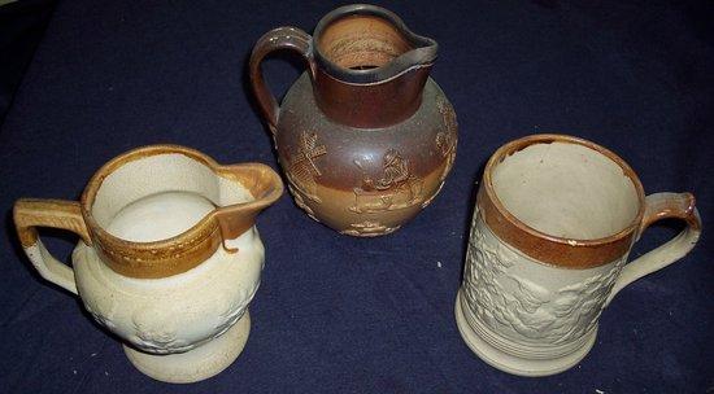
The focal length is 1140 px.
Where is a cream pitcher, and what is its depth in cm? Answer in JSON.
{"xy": [162, 254], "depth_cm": 67.2}
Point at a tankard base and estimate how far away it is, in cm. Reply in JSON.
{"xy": [517, 360], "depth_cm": 77.0}
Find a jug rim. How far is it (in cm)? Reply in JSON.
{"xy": [186, 240], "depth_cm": 67.3}
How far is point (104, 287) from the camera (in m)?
0.696
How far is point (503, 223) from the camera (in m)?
0.690
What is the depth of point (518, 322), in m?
0.725
